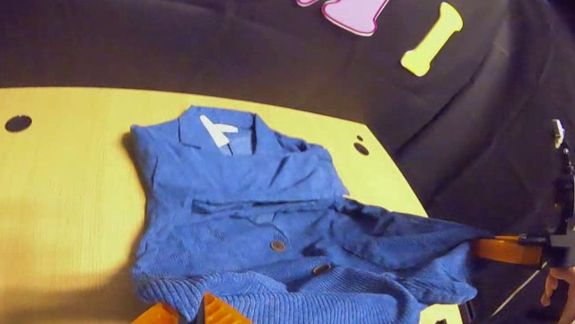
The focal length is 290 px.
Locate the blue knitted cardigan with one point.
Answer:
(263, 232)

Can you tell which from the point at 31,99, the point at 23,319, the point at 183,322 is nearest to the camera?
the point at 183,322

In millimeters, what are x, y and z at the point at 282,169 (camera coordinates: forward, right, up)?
(496, -9, -14)

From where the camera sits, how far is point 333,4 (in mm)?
494

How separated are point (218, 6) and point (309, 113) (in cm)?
42.5

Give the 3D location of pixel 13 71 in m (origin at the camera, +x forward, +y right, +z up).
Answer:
(0.340, -0.492, 0.233)

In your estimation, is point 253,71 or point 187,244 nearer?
point 187,244

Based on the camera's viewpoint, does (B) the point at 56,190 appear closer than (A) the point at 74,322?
No

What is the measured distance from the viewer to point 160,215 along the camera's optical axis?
36.3cm

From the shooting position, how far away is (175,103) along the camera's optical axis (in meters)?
0.59

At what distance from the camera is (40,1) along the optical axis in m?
0.26

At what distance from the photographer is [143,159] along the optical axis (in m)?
0.42

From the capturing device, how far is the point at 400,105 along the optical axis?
0.80 metres

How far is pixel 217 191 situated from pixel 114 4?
1.301 feet

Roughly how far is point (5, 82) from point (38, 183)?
0.29 meters

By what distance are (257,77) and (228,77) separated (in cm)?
6.7

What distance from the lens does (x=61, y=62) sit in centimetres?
38.9

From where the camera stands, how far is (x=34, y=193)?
0.31 metres

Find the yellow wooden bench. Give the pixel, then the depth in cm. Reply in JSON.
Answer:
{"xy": [21, 223], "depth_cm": 26.1}
